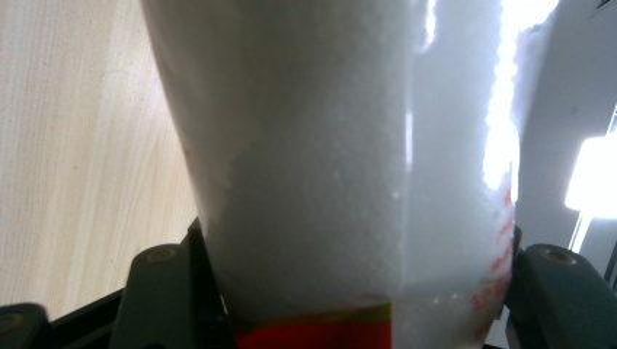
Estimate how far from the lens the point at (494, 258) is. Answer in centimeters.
Approx. 6.7 cm
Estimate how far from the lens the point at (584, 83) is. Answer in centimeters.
Approx. 198.2 cm
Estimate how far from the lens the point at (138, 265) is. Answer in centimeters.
Approx. 7.0 cm
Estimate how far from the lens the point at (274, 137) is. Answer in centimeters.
Approx. 5.4 cm
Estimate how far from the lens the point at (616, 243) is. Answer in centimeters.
Approx. 171.2 cm
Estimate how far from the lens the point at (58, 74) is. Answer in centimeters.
Approx. 17.0 cm
